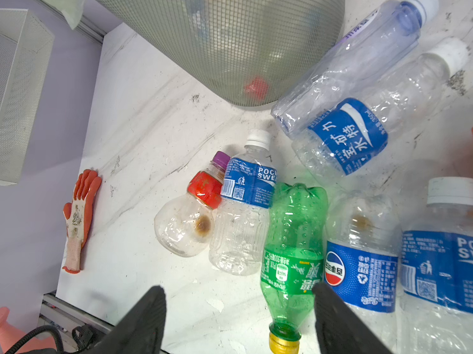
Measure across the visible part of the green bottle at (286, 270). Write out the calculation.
Physical size ≈ 5.8 cm
Edges: (261, 267), (321, 275)
Size in pixels = √((321 − 261)² + (275 − 267)²) = 61 px
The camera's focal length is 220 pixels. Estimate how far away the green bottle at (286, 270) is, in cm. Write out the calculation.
Depth = focal length × physical size ÷ size in pixels = 220 × 5.8 ÷ 61 = 20.9 cm
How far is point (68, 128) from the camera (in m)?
0.610
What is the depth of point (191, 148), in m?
0.385
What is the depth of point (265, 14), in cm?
18.9
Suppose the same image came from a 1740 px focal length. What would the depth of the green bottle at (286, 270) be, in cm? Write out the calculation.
Depth = focal length × physical size ÷ size in pixels = 1740 × 5.8 ÷ 61 = 165.4 cm
